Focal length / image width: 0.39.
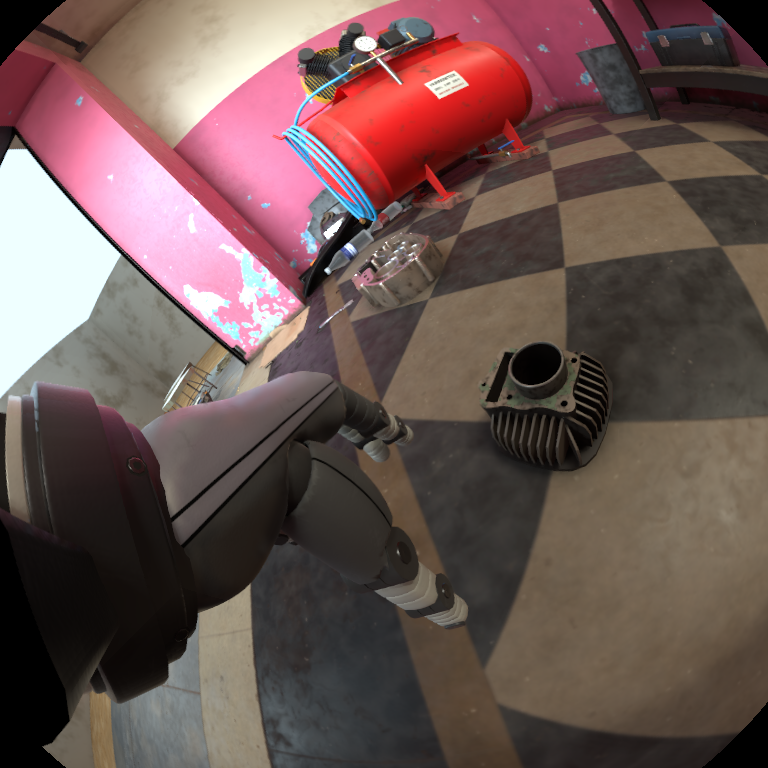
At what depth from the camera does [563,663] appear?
6.08 inches

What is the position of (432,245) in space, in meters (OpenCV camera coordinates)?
(0.132, -0.376, 0.751)

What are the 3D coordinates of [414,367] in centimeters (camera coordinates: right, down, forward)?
(5.8, -3.2, 57.1)

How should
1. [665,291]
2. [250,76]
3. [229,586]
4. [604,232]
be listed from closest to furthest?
[229,586], [665,291], [604,232], [250,76]

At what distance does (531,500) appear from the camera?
29.0 cm

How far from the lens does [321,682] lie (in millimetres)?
262

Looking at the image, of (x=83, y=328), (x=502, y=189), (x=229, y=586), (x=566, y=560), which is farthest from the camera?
(x=83, y=328)

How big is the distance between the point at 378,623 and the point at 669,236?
78.1 cm

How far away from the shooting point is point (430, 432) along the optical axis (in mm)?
449

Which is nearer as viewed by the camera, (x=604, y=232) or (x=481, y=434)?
(x=481, y=434)

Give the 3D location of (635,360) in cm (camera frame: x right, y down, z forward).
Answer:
(32.1, -3.0, 28.9)

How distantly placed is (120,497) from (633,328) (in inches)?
19.09

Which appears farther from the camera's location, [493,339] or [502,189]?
[502,189]

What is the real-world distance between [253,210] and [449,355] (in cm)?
163.2

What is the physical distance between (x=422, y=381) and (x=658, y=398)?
0.381 m

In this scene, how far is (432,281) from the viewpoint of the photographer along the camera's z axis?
2.412 ft

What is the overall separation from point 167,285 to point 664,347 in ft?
5.588

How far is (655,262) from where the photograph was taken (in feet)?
1.074

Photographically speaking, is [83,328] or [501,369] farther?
[83,328]

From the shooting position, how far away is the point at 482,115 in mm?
824

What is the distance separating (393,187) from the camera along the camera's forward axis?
1.000 meters

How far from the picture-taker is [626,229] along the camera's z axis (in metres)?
0.405

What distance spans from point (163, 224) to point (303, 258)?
902 mm
